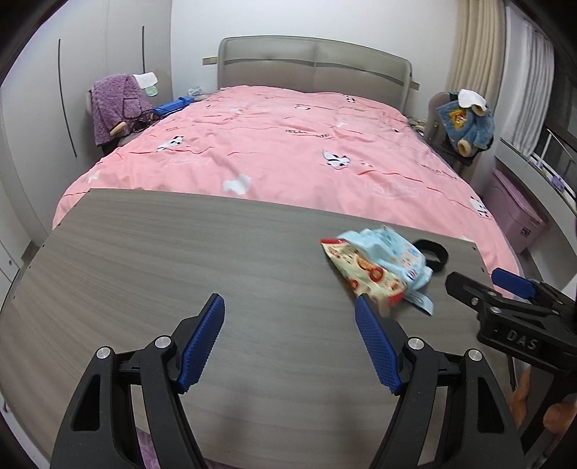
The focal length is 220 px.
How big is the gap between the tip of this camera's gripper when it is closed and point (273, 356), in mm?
74

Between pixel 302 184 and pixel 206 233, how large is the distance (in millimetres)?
258

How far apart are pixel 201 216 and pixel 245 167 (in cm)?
26.1

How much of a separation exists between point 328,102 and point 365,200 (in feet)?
4.345

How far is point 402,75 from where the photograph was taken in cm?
145.2

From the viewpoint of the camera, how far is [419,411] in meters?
0.042

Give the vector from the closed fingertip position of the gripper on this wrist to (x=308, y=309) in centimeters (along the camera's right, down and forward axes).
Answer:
(1.8, 2.5, 7.5)

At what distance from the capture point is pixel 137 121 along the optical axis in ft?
3.412

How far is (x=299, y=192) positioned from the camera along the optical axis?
0.434m

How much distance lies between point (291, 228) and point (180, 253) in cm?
13.8

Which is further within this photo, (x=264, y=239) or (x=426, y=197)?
(x=426, y=197)

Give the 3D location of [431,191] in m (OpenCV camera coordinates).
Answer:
(0.376, -0.145, 0.488)

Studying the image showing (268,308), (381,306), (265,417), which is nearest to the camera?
(265,417)

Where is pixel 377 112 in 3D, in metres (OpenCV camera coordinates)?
(0.641, -0.974, 1.312)

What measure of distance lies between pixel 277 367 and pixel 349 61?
230.3 cm

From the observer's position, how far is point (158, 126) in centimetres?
83.9

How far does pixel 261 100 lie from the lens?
123.8 centimetres

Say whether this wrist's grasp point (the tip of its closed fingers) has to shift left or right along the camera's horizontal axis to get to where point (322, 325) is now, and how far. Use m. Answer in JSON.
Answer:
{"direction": "right", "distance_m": 0.030}

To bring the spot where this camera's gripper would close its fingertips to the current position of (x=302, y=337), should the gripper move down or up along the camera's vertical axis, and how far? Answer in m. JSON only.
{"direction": "down", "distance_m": 0.046}

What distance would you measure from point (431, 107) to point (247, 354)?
176.6 centimetres

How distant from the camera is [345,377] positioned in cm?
16.2

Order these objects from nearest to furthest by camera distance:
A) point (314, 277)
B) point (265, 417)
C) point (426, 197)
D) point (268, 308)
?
1. point (265, 417)
2. point (268, 308)
3. point (314, 277)
4. point (426, 197)

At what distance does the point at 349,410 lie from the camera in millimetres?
142

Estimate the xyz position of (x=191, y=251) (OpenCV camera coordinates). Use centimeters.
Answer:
(-11.4, 0.6, 24.1)

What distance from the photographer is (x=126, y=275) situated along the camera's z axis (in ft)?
0.685

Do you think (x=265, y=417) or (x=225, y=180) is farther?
(x=225, y=180)
